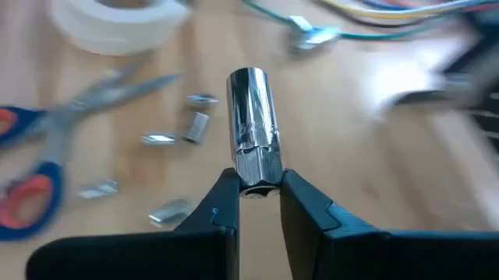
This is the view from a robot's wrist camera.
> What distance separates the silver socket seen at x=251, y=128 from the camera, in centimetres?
Roughly 10.6 cm from the viewpoint.
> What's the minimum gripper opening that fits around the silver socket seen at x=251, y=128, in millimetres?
I'd put it at 20 mm.
